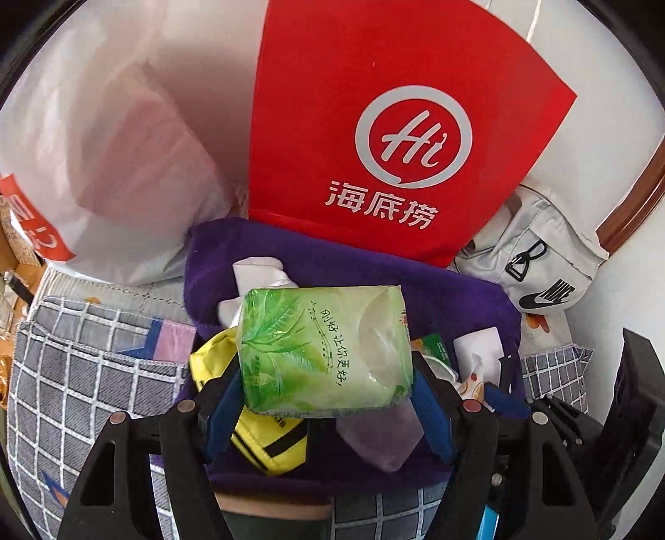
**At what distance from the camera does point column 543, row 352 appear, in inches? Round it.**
Close to 12 in.

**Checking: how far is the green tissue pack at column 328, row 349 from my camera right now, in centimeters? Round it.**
That's 10 cm.

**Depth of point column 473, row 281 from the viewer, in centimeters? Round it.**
About 27 cm.

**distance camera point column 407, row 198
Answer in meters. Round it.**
Looks like 0.19 m.

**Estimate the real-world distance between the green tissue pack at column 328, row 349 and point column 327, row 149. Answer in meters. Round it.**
Somewhere around 0.14 m.

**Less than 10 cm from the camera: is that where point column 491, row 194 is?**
nope

